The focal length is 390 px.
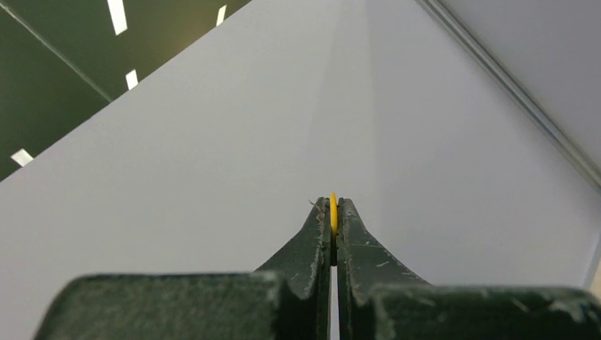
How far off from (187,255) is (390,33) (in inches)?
24.31

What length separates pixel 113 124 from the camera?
0.626 metres

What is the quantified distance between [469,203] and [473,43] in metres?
0.385

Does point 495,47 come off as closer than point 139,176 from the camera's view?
No

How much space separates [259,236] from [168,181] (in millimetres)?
169

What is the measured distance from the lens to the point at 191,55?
0.690m

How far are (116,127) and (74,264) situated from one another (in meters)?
0.211

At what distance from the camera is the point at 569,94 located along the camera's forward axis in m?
0.806

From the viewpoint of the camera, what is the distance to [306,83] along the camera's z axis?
744 mm

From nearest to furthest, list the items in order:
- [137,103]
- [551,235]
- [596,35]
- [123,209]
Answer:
1. [123,209]
2. [137,103]
3. [596,35]
4. [551,235]

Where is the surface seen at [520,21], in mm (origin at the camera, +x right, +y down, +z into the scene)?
(470, -318, 768)

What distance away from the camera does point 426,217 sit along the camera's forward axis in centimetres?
75.0

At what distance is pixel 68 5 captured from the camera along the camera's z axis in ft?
7.576

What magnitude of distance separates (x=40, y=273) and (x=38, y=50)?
2.298 metres

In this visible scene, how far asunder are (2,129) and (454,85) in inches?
109.87

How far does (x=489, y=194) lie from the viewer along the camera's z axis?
2.649 feet

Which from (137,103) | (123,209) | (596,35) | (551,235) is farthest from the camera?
(551,235)

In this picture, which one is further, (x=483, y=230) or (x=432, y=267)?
(x=483, y=230)

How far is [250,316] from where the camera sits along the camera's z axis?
33 mm

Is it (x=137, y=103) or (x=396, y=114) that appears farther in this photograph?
(x=396, y=114)

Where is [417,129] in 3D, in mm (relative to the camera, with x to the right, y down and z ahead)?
(248, -87, 794)

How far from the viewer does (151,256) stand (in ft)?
1.956

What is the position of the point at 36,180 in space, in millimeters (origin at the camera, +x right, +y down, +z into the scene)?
(-374, 14, 577)
